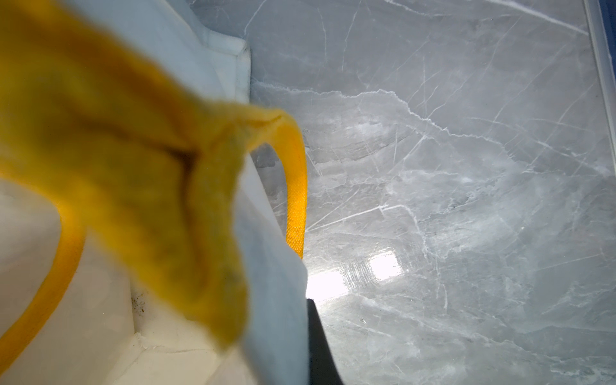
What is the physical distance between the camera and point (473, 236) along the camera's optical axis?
8.80 inches

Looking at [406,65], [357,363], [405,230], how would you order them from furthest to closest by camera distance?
1. [357,363]
2. [405,230]
3. [406,65]

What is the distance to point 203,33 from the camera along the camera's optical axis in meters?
0.203

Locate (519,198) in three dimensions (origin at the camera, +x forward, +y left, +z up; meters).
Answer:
(0.217, -0.219, -0.009)

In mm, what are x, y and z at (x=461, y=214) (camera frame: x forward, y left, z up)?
(221, -164, -25)

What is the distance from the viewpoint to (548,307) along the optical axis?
23.1cm

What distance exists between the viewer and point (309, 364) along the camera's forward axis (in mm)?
62

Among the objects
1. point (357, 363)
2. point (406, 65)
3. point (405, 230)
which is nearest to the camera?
point (406, 65)

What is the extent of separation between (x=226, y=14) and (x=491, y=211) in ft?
1.040

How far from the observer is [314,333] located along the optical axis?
0.071 m

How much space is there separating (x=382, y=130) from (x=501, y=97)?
0.114m

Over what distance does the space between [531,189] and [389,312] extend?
0.185 m

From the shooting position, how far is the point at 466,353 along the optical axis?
0.792 ft

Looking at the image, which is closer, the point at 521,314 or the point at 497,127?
the point at 497,127

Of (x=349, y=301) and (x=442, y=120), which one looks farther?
(x=349, y=301)

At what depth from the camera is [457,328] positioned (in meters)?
0.238

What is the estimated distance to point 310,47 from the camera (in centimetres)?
20.5

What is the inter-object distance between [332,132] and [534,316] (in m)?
0.286

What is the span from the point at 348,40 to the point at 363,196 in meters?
0.140

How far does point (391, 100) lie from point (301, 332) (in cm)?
20.5

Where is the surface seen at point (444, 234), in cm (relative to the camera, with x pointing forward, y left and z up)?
(22.4, -14.8, -4.4)

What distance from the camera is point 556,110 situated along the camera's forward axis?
0.673ft

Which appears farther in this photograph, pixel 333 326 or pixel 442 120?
pixel 333 326
